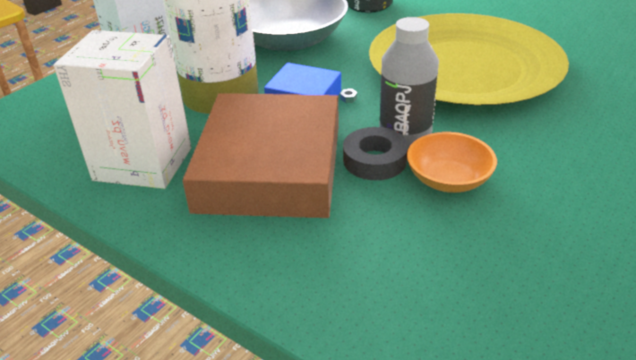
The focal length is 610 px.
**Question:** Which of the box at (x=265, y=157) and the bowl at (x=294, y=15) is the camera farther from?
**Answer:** bowl

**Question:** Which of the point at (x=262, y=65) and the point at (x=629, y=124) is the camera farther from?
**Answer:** point at (x=262, y=65)

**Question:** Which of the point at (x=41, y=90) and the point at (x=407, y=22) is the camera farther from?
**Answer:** point at (x=41, y=90)

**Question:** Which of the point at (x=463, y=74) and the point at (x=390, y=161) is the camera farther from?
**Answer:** point at (x=463, y=74)

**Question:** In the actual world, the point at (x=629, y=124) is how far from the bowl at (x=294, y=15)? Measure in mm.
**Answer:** 450

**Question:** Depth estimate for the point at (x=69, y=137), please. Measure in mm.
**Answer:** 643

